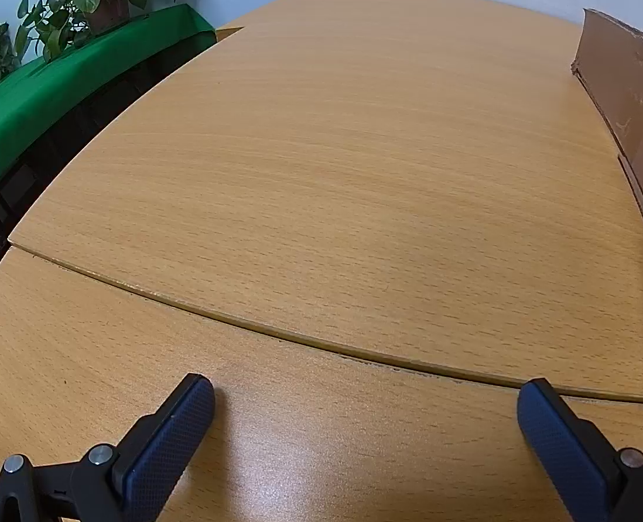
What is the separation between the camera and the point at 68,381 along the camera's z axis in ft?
0.401

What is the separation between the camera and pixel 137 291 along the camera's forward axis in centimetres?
14.8

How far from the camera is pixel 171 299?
0.143 meters

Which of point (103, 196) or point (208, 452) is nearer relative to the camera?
point (208, 452)

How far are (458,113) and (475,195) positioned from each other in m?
0.084

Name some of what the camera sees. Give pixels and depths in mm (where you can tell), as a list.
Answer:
- wooden table [362, 172]: 179 mm
- green-covered ledge [11, 102]

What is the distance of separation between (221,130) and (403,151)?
0.386ft

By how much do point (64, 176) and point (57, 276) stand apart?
10.5 cm

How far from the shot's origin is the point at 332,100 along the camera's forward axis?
23.1 centimetres

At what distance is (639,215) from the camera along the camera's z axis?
0.470 ft

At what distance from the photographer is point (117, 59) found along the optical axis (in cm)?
62.8

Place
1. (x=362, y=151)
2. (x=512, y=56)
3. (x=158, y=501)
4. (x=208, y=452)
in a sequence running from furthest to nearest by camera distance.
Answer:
(x=512, y=56) → (x=362, y=151) → (x=208, y=452) → (x=158, y=501)

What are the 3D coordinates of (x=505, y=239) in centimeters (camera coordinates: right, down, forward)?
(8.1, -1.0, 14.4)

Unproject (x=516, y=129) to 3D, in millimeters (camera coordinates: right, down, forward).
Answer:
(126, -88, 200)

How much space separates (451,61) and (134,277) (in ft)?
0.999

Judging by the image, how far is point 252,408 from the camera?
4.44 inches

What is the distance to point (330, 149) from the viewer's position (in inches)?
7.62

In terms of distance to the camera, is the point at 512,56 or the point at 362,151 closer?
the point at 362,151
